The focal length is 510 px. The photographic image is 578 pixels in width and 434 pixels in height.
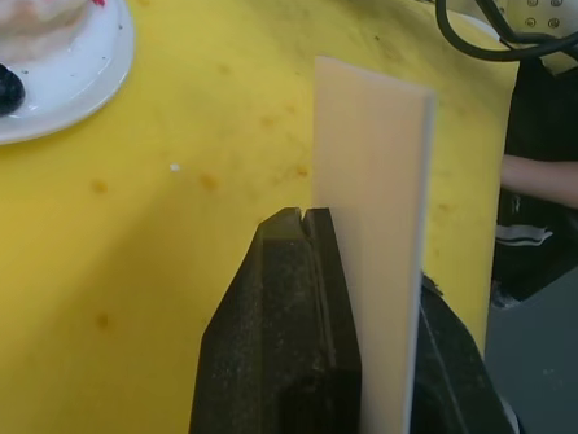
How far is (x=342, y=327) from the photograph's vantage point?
0.06m

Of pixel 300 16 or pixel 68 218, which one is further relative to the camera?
pixel 300 16

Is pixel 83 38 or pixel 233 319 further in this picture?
pixel 83 38

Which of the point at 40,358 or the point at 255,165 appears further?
the point at 255,165

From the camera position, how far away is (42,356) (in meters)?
0.10

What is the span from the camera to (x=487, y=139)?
10.68 inches

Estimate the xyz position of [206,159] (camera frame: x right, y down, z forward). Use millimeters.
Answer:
(-26, -18, 157)

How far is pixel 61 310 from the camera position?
0.11 metres

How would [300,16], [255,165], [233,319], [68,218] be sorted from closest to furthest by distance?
1. [233,319]
2. [68,218]
3. [255,165]
4. [300,16]

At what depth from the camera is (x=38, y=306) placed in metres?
0.11

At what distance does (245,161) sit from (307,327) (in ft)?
0.35

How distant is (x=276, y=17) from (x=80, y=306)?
166 mm

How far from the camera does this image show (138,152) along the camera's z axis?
0.14 m

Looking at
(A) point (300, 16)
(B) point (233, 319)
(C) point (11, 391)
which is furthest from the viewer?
(A) point (300, 16)

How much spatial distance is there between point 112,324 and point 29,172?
0.143 ft

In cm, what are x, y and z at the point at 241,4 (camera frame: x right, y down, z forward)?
(-2.1, -9.4, 21.9)

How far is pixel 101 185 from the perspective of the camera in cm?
13.1

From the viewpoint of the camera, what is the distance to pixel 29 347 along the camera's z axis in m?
0.10

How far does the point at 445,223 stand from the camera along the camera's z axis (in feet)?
0.69

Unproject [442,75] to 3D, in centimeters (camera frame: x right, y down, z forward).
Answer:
(8.6, -8.0, 28.8)

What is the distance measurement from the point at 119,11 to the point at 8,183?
7.0cm

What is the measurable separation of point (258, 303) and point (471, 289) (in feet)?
0.49

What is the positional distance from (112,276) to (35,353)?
0.02m
